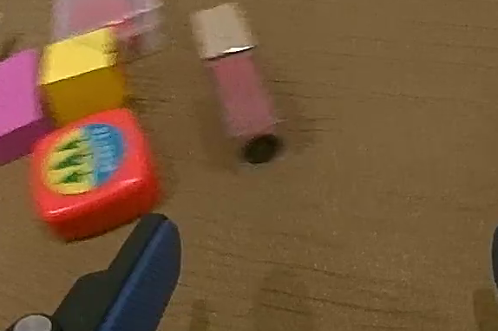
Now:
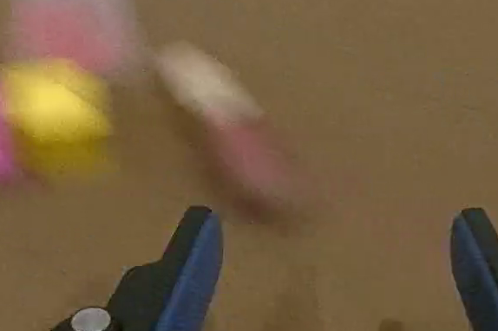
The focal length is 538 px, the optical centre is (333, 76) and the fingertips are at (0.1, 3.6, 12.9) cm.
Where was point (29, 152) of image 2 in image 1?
[68, 111]
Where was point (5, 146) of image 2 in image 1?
[47, 109]
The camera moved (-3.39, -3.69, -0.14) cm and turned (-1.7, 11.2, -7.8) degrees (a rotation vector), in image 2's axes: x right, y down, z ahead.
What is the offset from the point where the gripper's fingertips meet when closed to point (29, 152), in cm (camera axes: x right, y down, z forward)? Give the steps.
In image 1: (68, 111)
Lens distortion: large, but it mostly cancels out here
Corrected for the turn = (68, 111) rotated by (1.7, -11.2, 7.8) degrees = (-80, 50)
Shift in x = -80 − 29 = -109 px
Pixels from centre = -80 − 333 = -413 px
Depth = (focal length × move right − pixels from centre × move ahead) / shift = (538 × (-3.39) − (-413) × (-0.14)) / (-109) = (-1823.82 − 57.82) / (-109) = -1881.64 / (-109) = 17.3 cm
Right of the camera ≈ -11.2 cm
Down from the camera ≈ 2.8 cm
Offset = (right, down, depth) − fingertips = (-11.2, 2.8, 17.3) − (0.1, 3.6, 12.9) = (-11.3, -0.8, 4.4) cm
Between the fingers? no
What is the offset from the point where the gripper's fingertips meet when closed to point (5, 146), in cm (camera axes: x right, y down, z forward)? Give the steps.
In image 1: (47, 109)
Lens distortion: large, but it mostly cancels out here
Corrected for the turn = (47, 109) rotated by (1.7, -11.2, 7.8) degrees = (-106, 44)
Shift in x = -106 − 5 = -111 px
Pixels from centre = -106 − 333 = -439 px
Depth = (focal length × move right − pixels from centre × move ahead) / shift = (538 × (-3.39) − (-439) × (-0.14)) / (-111) = (-1823.82 − 61.46) / (-111) = -1885.28 / (-111) = 17.0 cm
Right of the camera ≈ -12.1 cm
Down from the camera ≈ 2.6 cm
Offset = (right, down, depth) − fingertips = (-12.1, 2.6, 17.0) − (0.1, 3.6, 12.9) = (-12.2, -1.0, 4.1) cm
Between the fingers? no
